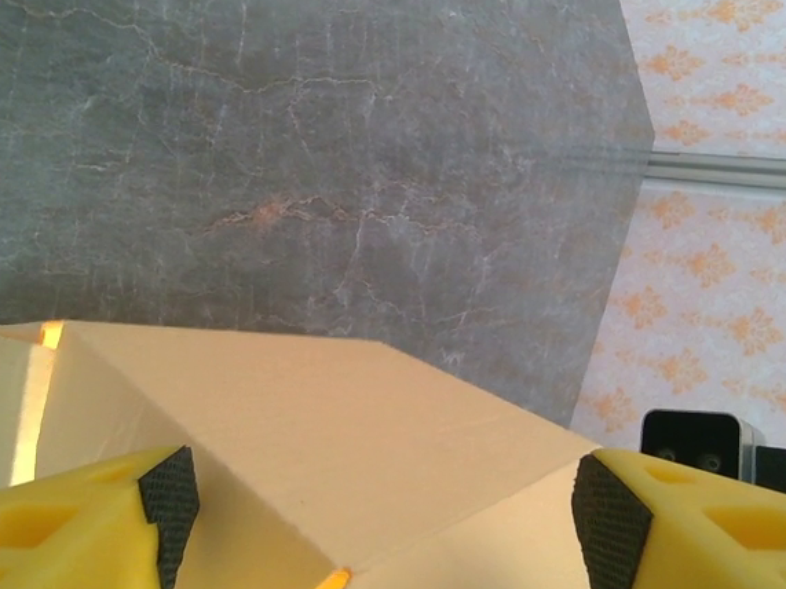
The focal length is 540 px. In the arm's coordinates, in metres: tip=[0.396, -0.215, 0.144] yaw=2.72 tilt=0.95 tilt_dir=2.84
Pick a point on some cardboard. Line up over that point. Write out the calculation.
Cardboard: pixel (348, 457)
Where the gripper would land: (155, 357)
Error right in the picture ≈ 0.011 m
Error up in the picture ≈ -0.013 m
Picture right, in the arm's axes = (cos(yaw), sin(yaw)) = (cos(2.72), sin(2.72)) = (-0.912, 0.409)
Picture up, in the arm's axes = (-sin(yaw), cos(yaw)) = (-0.409, -0.912)
Move = error right × picture right + error up × picture up = 0.011 × (-0.912, 0.409) + (-0.013) × (-0.409, -0.912) = (-0.005, 0.016) m
Goal = tip + move = (0.396, -0.215) + (-0.005, 0.016) = (0.391, -0.199) m
Length of the move = √((-0.005)² + 0.016²) = 0.017 m
Lined up before the move (within 0.02 m)? 0.017 < 0.02, so yes
